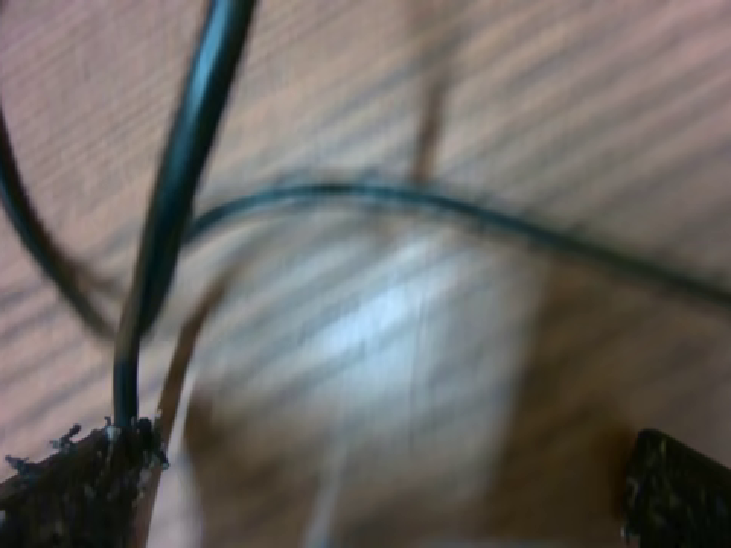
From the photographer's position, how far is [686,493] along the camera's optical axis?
76mm

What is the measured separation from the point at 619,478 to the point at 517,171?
65 millimetres

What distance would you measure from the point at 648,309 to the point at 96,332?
124mm

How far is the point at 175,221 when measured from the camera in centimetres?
11.8

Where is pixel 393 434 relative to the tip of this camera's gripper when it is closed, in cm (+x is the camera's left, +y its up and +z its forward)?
(-0.1, 0.0, 1.0)

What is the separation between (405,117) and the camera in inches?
4.27

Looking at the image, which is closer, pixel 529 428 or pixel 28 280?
pixel 529 428

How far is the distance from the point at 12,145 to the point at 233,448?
0.096 meters

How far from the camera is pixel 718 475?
71 millimetres

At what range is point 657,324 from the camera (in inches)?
3.74

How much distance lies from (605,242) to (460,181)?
0.106 ft

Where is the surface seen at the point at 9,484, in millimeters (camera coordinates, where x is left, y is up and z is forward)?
(49, -29, 70)

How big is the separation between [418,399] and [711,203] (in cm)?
7.1

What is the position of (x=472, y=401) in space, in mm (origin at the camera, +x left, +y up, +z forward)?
(-22, -26, 102)

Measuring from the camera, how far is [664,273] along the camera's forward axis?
95mm

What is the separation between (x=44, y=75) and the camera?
0.130 m

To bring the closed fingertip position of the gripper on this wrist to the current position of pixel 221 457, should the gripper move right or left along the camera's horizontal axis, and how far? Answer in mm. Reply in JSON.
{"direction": "left", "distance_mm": 37}

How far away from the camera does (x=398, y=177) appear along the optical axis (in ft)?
0.355

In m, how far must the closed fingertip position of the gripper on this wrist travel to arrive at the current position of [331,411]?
0.019

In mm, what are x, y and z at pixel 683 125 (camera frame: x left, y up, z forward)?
(-64, 30, 96)

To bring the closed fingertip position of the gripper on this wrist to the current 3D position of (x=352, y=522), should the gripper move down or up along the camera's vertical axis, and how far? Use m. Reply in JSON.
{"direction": "down", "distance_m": 0.019}

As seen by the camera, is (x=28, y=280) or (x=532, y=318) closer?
(x=532, y=318)

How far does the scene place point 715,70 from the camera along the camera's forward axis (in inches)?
3.74

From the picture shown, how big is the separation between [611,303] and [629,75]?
0.155 ft
